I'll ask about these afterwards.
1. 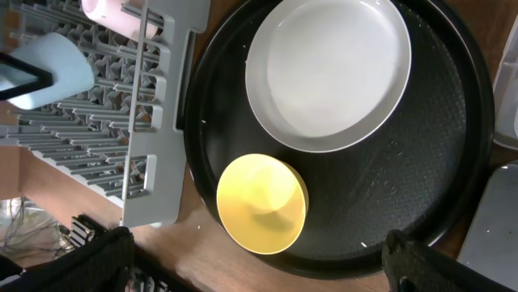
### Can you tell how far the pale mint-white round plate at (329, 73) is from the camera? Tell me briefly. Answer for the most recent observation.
Roughly 12.1 inches from the viewpoint.

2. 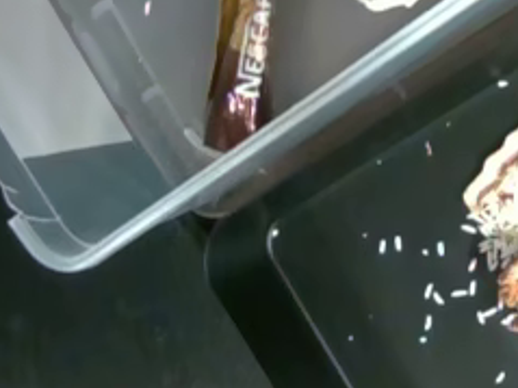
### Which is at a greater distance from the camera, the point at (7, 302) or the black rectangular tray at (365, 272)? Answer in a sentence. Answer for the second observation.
The point at (7, 302) sits farther back.

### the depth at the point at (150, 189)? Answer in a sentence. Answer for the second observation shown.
That's 12.7 inches.

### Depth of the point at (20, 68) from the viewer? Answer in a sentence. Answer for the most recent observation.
It's about 12.2 inches away.

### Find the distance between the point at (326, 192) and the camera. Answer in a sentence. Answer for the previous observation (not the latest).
The camera is 12.6 inches from the point at (326, 192).

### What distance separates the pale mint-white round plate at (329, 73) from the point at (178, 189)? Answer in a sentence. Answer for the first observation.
My estimate is 11.6 inches.

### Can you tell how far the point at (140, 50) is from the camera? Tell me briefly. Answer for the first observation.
Around 12.9 inches.

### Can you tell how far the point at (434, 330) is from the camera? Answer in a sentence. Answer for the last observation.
I'd estimate 12.2 inches.

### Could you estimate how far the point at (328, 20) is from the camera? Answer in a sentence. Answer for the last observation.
It's 11.9 inches away.

